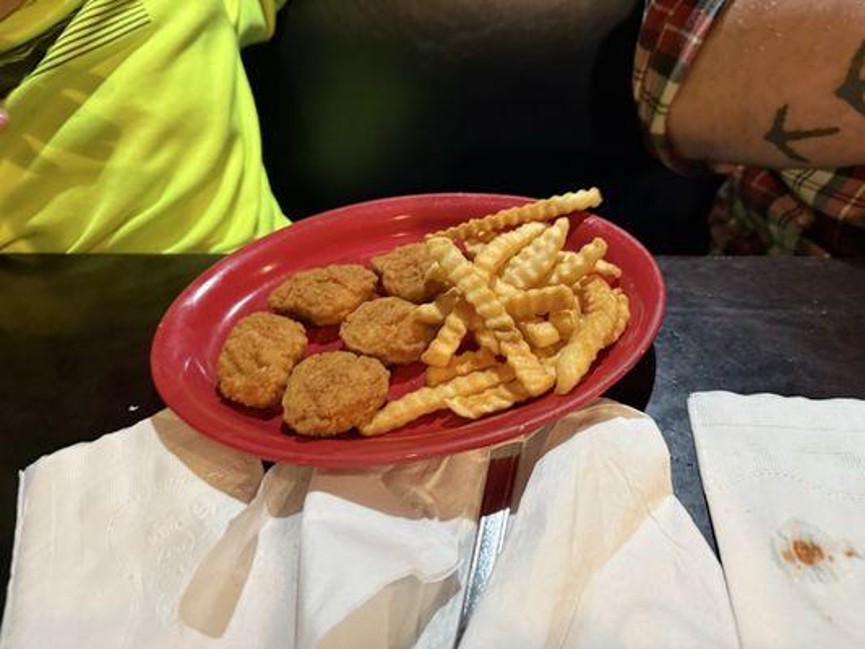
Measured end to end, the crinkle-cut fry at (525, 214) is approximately 9 centimetres.
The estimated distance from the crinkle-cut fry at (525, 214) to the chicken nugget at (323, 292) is 10 centimetres.
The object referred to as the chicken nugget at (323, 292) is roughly 5 centimetres long.
